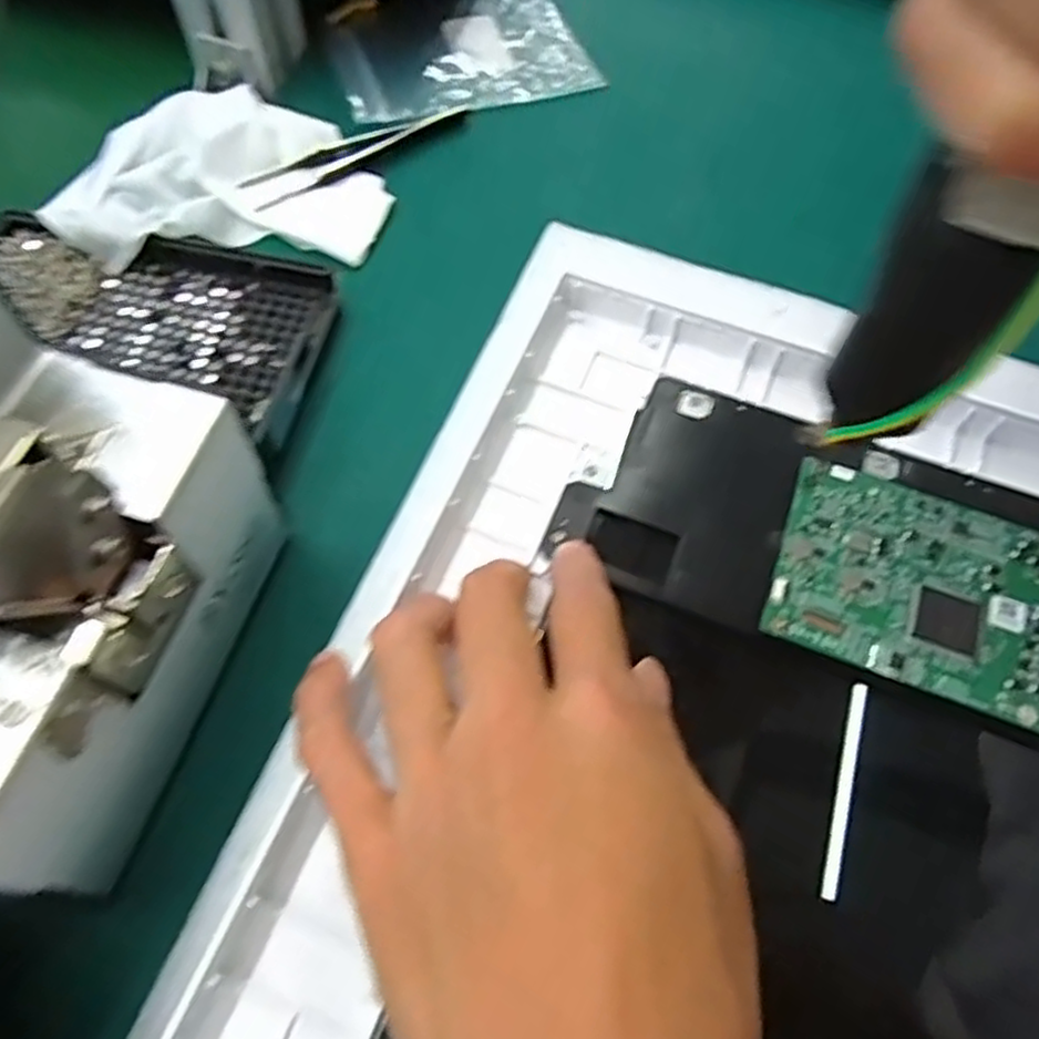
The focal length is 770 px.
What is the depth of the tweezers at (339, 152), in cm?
36.1
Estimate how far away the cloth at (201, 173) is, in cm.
33.8
